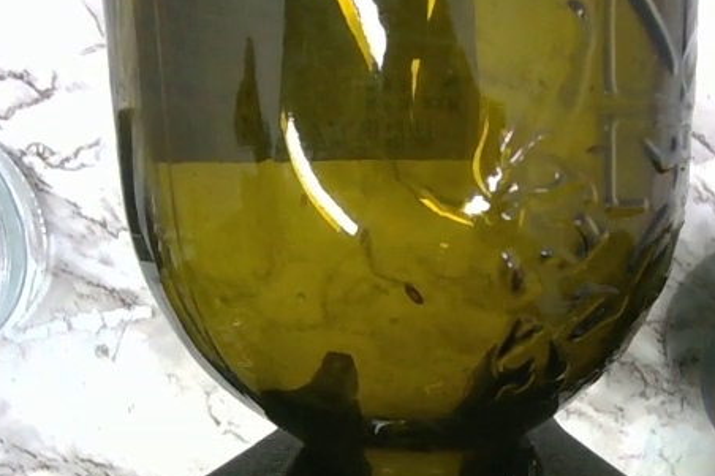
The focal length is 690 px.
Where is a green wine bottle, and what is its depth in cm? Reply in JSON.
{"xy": [404, 81], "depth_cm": 7.2}
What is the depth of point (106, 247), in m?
0.26
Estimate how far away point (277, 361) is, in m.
0.08
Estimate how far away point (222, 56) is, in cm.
7.3
